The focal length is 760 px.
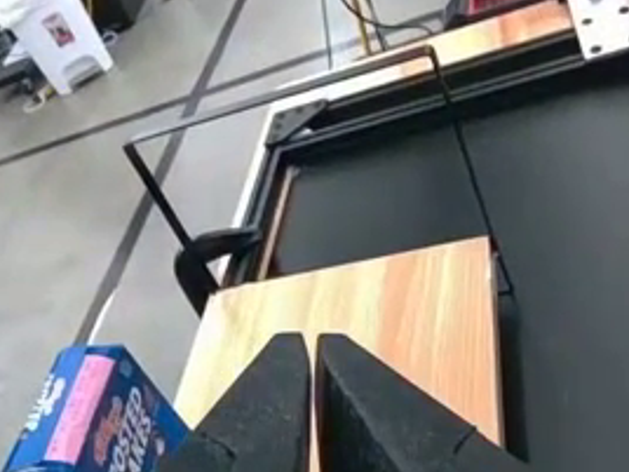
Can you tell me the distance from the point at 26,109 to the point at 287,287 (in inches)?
151.35

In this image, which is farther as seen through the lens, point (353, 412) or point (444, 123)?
point (444, 123)

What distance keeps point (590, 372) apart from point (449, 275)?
9.5 centimetres

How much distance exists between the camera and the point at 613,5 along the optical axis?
0.689 meters

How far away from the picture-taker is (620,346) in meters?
0.442

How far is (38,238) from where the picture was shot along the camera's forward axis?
2763 millimetres

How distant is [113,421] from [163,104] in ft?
10.127

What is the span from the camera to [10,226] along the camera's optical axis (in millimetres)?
2949

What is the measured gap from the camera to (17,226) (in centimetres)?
292.9

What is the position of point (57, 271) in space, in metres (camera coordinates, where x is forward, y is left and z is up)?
(2.515, 0.878, -0.120)

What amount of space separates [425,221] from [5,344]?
80.12 inches

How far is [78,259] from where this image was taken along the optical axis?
99.53 inches

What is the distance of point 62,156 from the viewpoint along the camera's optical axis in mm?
3278

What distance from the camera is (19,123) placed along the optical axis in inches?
151.95

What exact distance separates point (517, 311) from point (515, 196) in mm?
117

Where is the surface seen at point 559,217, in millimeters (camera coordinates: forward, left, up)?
(541, -167, 13)

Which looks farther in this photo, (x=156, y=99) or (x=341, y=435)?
(x=156, y=99)

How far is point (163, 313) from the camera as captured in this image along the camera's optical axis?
2.088 meters

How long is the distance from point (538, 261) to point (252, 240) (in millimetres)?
229

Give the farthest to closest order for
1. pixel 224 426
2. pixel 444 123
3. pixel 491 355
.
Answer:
pixel 444 123, pixel 491 355, pixel 224 426

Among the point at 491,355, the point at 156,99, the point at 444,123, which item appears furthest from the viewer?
the point at 156,99

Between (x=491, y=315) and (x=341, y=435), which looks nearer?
(x=341, y=435)

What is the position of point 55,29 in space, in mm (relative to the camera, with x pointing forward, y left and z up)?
(3665, 1295, 1028)
